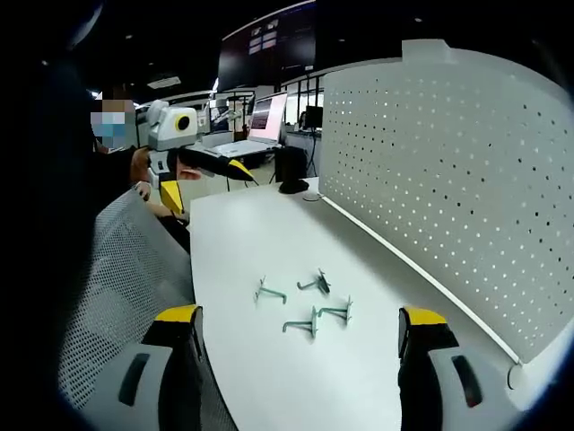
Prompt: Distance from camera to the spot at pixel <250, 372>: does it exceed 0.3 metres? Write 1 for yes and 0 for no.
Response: 0

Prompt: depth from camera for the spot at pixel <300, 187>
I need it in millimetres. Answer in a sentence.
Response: From where the picture was taken, the spot at pixel <300, 187> is about 616 millimetres away.

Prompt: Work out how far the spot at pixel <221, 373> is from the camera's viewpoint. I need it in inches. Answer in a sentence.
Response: From the viewpoint of this photo, the spot at pixel <221, 373> is 6.0 inches away.

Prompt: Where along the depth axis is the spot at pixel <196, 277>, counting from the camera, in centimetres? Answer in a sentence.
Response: The spot at pixel <196, 277> is at a depth of 28.4 centimetres.

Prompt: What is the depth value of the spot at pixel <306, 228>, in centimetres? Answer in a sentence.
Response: The spot at pixel <306, 228> sits 42.5 centimetres from the camera.

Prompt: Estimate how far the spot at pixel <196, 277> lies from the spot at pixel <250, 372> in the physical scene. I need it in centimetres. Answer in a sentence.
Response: The spot at pixel <250, 372> and the spot at pixel <196, 277> sit about 18.8 centimetres from each other.

